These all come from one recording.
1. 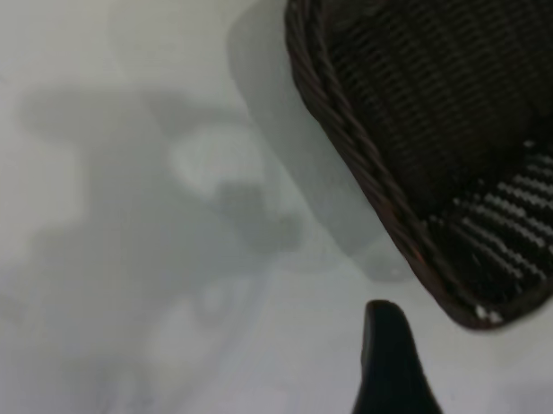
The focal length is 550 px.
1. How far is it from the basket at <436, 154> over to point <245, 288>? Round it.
I'd say 6 inches.
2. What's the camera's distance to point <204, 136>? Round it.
About 13 inches from the camera.
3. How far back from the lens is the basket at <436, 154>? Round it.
14 inches from the camera.
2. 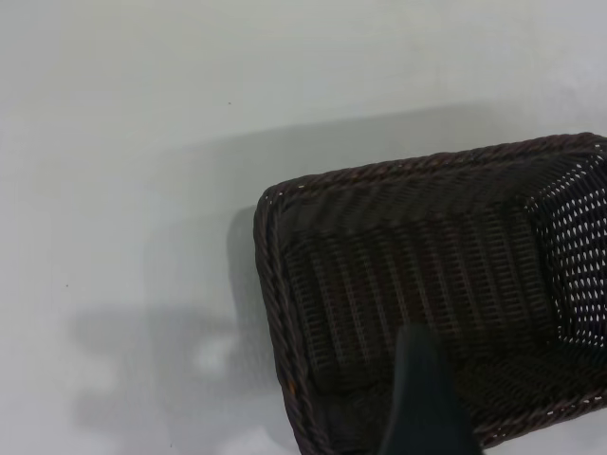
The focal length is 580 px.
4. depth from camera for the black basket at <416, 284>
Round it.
Estimated at 19 inches.
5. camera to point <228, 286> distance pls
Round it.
Approximately 19 inches.
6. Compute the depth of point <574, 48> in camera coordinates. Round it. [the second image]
The camera is 24 inches from point <574, 48>.
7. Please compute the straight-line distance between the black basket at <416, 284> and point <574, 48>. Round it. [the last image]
The distance is about 12 inches.
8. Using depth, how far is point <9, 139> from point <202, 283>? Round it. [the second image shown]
About 7 inches.
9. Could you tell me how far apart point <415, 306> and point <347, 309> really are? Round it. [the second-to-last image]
Best guess: 2 inches.
